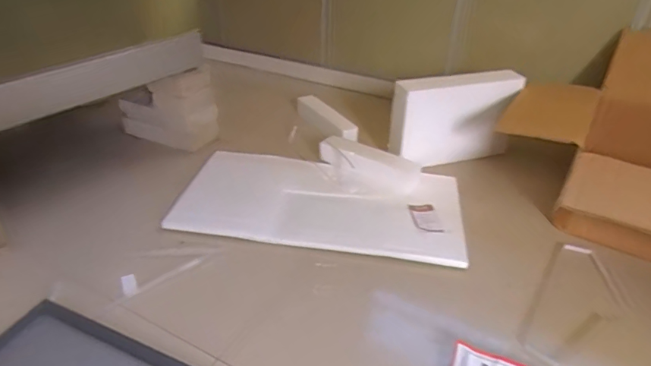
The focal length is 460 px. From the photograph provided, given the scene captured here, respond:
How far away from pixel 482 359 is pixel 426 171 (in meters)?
0.460

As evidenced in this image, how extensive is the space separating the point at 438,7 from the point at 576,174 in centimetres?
143.8

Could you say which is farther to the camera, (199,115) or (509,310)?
(199,115)

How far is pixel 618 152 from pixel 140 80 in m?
1.076

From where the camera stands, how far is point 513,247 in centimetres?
85.7

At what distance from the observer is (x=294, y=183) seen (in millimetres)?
975

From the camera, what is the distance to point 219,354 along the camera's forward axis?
25.55 inches

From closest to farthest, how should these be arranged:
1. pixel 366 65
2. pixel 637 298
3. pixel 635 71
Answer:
pixel 637 298 → pixel 635 71 → pixel 366 65

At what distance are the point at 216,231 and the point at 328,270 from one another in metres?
0.225

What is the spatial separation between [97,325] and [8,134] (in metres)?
0.752

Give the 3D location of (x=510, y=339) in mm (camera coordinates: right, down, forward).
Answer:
(277, 234, 688)

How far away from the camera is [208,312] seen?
705 mm

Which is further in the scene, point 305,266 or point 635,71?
point 635,71

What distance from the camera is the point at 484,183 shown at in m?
1.031

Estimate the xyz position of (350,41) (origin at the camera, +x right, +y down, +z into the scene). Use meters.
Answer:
(0.104, -0.577, 1.869)

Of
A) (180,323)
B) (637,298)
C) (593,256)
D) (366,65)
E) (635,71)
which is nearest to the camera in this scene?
(180,323)

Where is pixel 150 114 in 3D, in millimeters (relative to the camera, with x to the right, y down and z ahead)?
(-443, -174, 1162)

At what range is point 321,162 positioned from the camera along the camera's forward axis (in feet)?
3.509

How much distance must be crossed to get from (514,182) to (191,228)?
716 millimetres

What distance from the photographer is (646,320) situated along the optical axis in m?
0.726

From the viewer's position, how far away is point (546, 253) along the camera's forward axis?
0.845 metres

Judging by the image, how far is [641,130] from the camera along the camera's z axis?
1.019m

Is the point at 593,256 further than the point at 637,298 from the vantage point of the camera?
Yes
